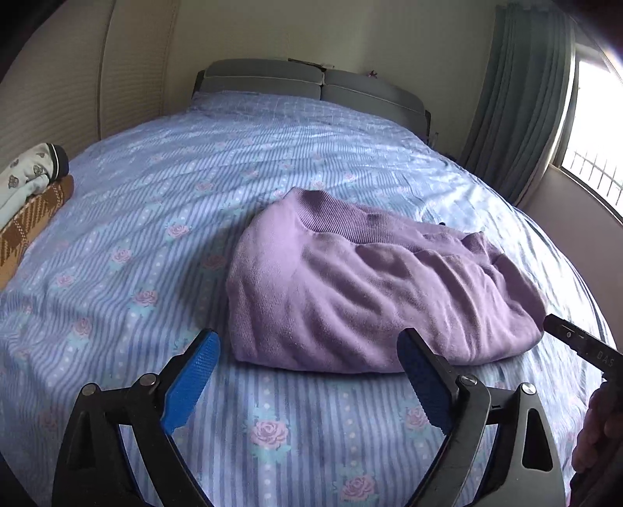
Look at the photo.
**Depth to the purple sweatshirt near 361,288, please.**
The purple sweatshirt near 361,288 sits about 0.169 m away.

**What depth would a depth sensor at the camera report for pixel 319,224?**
Close to 0.233 m.

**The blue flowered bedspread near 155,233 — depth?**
It's 0.203 m away.

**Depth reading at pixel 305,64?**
Around 1.326 m.

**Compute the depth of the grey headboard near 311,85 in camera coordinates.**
The depth is 1.361 m.

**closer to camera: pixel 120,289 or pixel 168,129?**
I'd say pixel 120,289.

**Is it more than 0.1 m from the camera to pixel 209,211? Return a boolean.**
true

